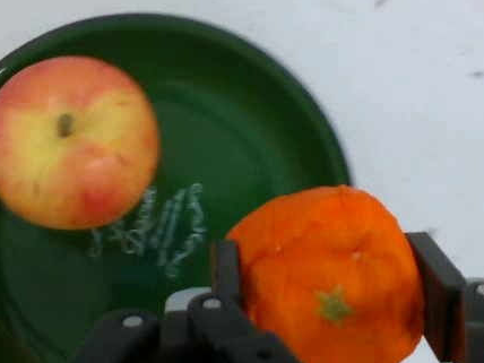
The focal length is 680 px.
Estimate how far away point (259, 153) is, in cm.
37.3
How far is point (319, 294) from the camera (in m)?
0.171
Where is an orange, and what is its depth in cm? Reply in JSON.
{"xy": [330, 277], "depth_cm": 17.3}
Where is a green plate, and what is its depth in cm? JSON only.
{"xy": [11, 290], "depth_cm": 35.6}
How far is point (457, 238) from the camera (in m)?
0.373
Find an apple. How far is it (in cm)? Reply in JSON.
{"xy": [69, 130], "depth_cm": 30.6}
